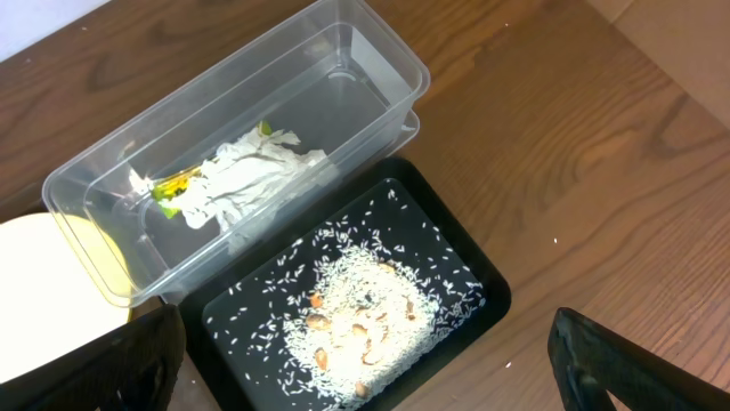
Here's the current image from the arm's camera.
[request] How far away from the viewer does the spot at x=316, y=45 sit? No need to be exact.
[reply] 38 centimeters
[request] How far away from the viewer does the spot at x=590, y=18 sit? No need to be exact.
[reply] 46 centimeters
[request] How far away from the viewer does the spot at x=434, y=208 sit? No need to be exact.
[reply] 39 centimeters
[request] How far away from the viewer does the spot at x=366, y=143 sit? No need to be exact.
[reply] 35 centimeters
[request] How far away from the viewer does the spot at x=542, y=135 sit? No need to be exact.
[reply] 42 centimeters
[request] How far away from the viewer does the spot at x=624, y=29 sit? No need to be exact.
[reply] 46 centimeters
